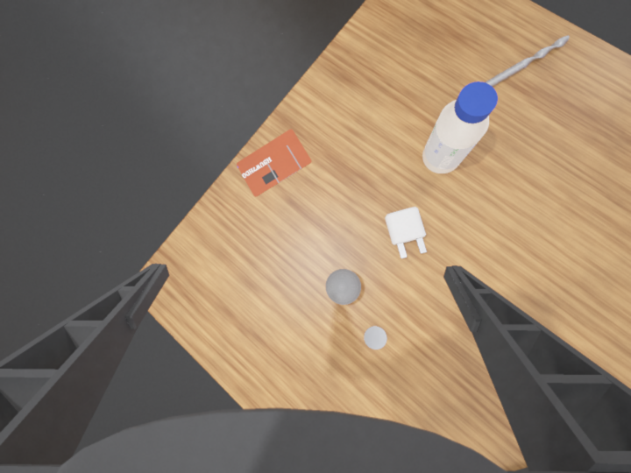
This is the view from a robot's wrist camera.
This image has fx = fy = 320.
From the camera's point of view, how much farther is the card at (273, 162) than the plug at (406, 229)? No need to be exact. Roughly 5cm.
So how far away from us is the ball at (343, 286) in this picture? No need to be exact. Roughly 34cm.
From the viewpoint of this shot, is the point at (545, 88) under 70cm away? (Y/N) Y.
